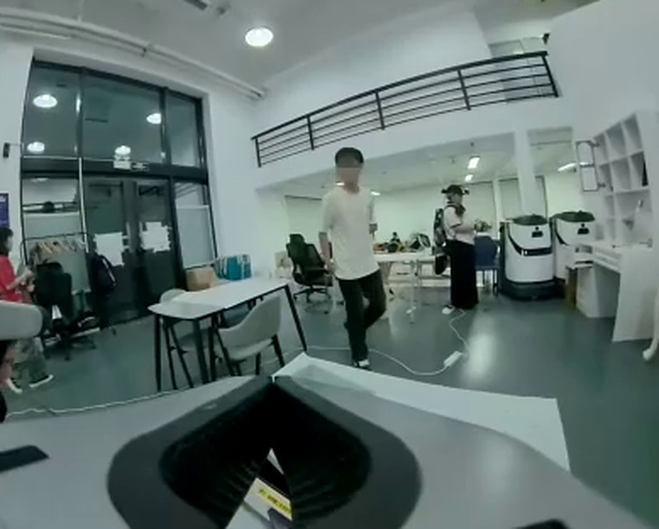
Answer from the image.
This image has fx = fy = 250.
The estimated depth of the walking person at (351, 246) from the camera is 2.00 metres.
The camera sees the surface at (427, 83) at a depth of 4.07 metres.
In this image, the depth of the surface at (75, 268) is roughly 2.76 metres.
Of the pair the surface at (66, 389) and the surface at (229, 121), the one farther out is the surface at (229, 121).
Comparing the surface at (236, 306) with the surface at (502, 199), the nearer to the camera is the surface at (236, 306).
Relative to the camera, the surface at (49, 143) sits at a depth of 2.34 metres.
